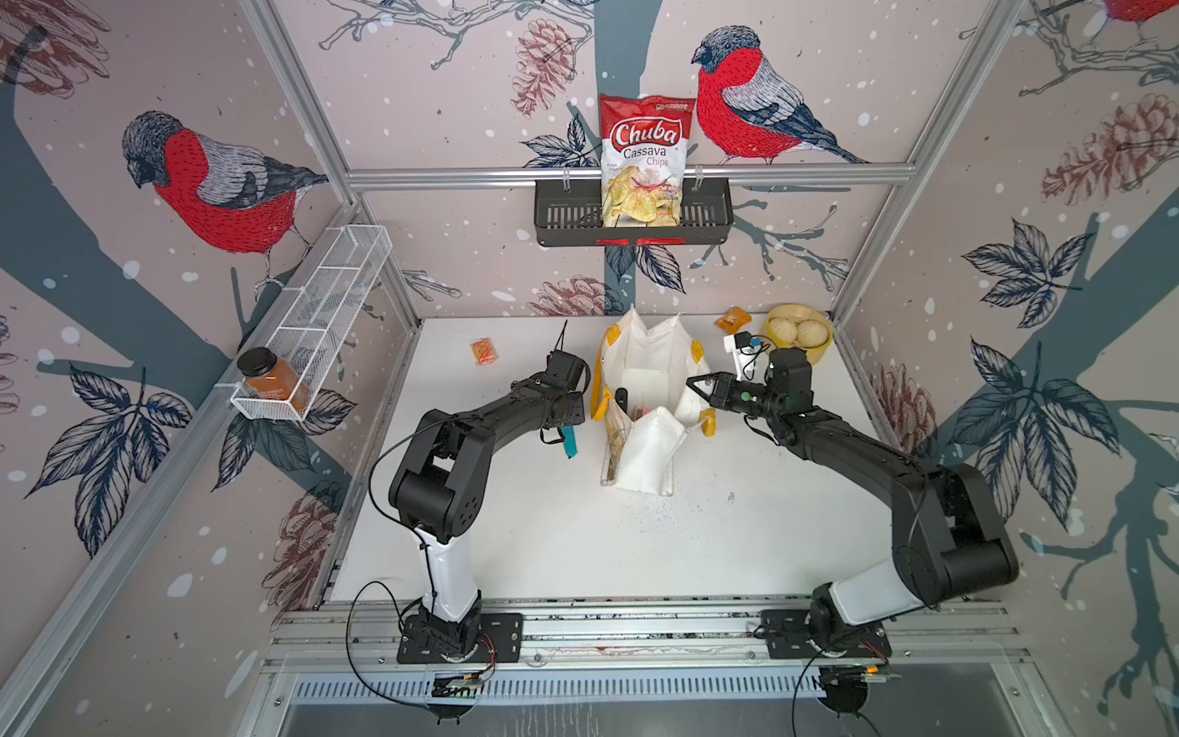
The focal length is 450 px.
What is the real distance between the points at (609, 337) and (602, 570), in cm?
43.8
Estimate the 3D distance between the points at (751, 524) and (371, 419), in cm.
89.5
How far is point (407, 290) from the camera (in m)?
1.200
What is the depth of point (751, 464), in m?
0.953
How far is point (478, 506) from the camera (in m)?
0.541
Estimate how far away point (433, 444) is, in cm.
52.4
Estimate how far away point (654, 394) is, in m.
1.062
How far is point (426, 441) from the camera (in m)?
0.526
